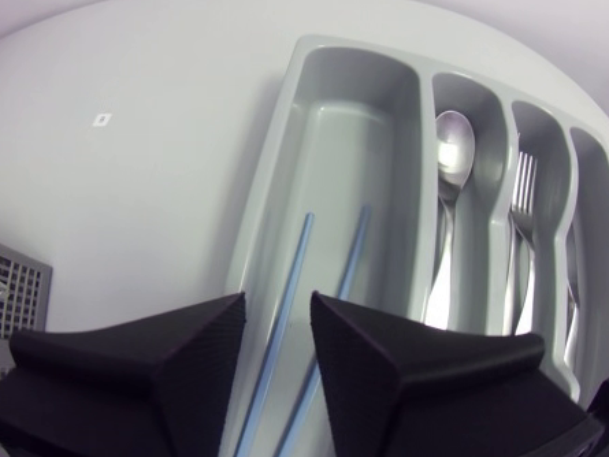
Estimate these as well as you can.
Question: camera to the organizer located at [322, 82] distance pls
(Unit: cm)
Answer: about 20.6 cm

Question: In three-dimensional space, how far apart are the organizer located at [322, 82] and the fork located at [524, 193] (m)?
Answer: about 0.180 m

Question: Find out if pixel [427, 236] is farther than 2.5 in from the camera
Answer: yes

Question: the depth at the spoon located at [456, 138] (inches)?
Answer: about 7.9 in

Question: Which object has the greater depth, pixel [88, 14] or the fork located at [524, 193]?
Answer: pixel [88, 14]

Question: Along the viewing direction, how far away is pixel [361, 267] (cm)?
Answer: about 18.9 cm

